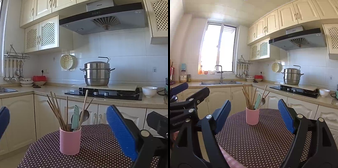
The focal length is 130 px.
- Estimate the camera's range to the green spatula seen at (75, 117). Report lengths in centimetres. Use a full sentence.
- The distance between the lens and the green spatula seen at (75, 117) is 49 centimetres.
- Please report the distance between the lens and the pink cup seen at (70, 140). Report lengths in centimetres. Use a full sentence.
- The distance from the camera to the pink cup seen at (70, 140) is 43 centimetres.
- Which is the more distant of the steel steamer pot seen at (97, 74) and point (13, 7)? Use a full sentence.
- Between point (13, 7) and the steel steamer pot seen at (97, 74), the one that lies farther from the camera is point (13, 7).
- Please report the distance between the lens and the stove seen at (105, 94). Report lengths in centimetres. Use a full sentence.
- As far as I can tell, the stove seen at (105, 94) is 112 centimetres from the camera.
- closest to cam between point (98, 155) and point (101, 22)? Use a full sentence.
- For point (98, 155) versus point (101, 22), closer to the camera is point (98, 155).
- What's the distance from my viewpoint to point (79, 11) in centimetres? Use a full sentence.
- Looking through the camera, point (79, 11) is about 136 centimetres away.
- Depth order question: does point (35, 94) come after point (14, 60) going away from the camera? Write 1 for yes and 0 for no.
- 0
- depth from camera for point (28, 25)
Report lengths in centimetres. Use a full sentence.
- Looking through the camera, point (28, 25) is about 171 centimetres away.
